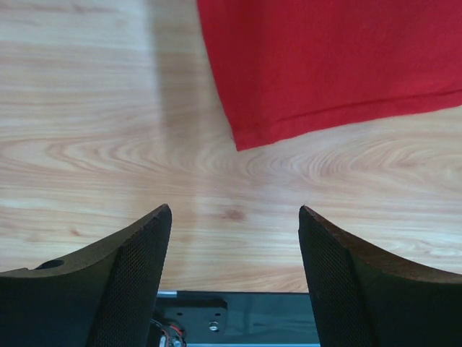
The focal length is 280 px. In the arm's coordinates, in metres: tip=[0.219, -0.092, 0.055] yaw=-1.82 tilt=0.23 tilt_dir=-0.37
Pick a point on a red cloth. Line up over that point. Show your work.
Red cloth: pixel (300, 66)
Where the gripper would land: (232, 162)
Gap right in the image ≈ 0.037 m
Gap up in the image ≈ 0.063 m
Image right, in the arm's axes = (cos(yaw), sin(yaw)) = (cos(-1.82), sin(-1.82)) = (-0.247, -0.969)
Image up, in the arm's axes = (-sin(yaw), cos(yaw)) = (0.969, -0.247)
Move = gap right × image right + gap up × image up = 0.037 × (-0.247, -0.969) + 0.063 × (0.969, -0.247) = (0.052, -0.051) m
Goal = tip + move = (0.219, -0.092) + (0.052, -0.051) = (0.271, -0.143) m
Length of the move = √(0.052² + (-0.051)²) = 0.073 m
Lined up before moving (within 0.02 m)? 0.073 ≥ 0.02, so no
